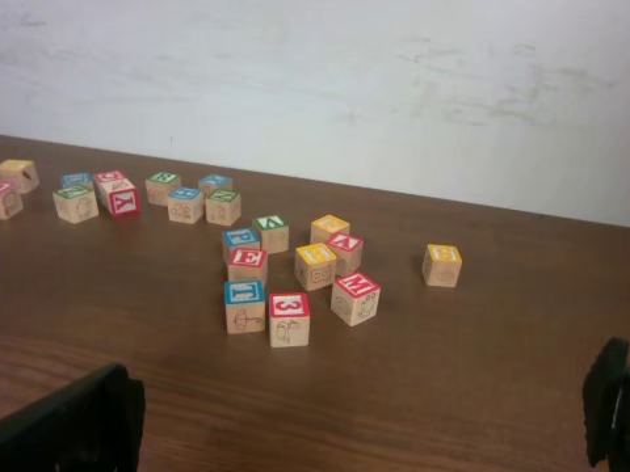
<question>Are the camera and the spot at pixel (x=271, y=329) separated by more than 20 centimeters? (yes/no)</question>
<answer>Yes.</answer>
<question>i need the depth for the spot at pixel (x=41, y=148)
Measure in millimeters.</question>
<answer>667</answer>
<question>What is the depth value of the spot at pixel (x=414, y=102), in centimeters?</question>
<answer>54.9</answer>
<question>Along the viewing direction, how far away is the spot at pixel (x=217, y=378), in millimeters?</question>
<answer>311</answer>
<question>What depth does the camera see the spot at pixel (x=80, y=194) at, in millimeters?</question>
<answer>476</answer>
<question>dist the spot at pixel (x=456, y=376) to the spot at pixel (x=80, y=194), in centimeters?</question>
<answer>42.3</answer>
